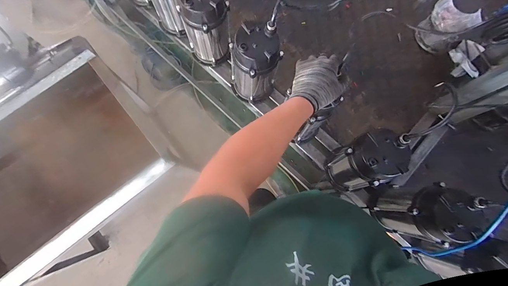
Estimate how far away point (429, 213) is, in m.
0.57
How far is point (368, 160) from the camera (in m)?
0.62
